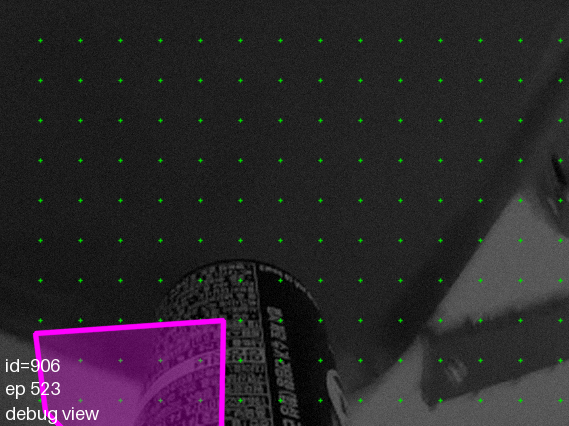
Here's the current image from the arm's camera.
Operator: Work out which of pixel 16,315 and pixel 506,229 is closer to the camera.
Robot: Looks like pixel 16,315.
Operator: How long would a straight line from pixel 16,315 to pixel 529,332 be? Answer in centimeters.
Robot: Approximately 40.8 cm.
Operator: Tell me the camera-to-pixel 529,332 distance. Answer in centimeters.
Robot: Depth: 51.1 cm.
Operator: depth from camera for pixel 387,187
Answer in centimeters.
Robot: Roughly 26.2 cm.
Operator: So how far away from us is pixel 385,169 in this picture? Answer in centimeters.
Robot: I'd estimate 25.9 cm.
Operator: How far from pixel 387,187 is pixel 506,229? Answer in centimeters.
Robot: The distance is about 25.8 cm.
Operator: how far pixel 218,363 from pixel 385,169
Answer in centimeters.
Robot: About 14.1 cm, straight-line.
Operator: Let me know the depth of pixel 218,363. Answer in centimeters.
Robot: That's 13.7 cm.
